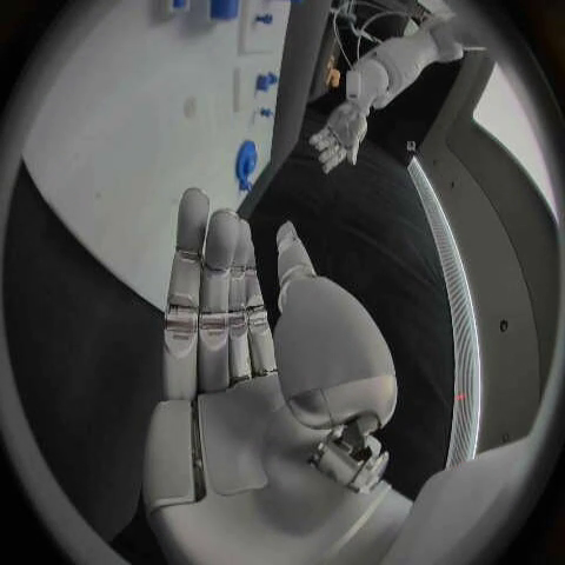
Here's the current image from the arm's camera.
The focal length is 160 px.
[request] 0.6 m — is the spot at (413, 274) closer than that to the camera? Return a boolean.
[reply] false
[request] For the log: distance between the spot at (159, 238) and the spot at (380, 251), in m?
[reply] That's roughly 1.257 m.
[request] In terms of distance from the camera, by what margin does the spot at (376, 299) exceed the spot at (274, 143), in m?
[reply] Around 0.401 m, I think.
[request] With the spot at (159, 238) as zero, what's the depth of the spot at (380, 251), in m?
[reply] The spot at (380, 251) is 0.885 m farther back.
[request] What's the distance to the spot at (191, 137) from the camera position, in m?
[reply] Maybe 0.122 m.
